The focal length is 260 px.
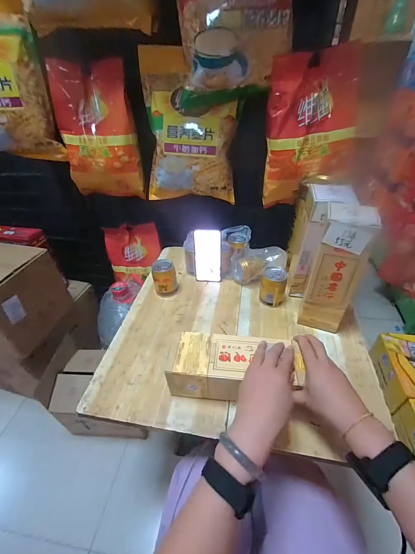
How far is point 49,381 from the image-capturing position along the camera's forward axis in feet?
2.742

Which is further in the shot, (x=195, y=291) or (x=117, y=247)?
(x=117, y=247)

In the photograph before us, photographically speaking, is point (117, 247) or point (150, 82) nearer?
point (150, 82)

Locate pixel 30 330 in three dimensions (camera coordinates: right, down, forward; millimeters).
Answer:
(-581, 176, 840)

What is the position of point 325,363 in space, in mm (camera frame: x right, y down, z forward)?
(199, 145, 432)

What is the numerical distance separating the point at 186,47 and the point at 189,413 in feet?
2.552

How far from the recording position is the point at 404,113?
1.405m

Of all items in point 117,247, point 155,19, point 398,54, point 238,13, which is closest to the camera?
point 238,13

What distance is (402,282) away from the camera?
1.284 m

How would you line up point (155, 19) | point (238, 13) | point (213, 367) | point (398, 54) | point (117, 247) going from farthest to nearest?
point (398, 54) > point (117, 247) > point (155, 19) > point (238, 13) > point (213, 367)

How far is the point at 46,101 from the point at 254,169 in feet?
2.042

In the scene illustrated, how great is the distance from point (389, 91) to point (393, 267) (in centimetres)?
111.8

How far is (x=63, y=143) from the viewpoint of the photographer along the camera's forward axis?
0.769 metres

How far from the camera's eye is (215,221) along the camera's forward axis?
939 millimetres

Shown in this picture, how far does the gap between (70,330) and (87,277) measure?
23.1cm

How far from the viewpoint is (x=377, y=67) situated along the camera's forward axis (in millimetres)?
1553

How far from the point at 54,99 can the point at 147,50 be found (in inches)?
11.42

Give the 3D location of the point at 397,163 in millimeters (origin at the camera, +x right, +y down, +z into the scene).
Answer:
(1081, -641, 1456)

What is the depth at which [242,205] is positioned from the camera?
0.893 metres

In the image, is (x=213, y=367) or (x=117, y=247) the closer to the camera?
(x=213, y=367)

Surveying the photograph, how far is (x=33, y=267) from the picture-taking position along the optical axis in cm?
82.0

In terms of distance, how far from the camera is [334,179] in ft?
5.991

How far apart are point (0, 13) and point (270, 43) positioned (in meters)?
0.631
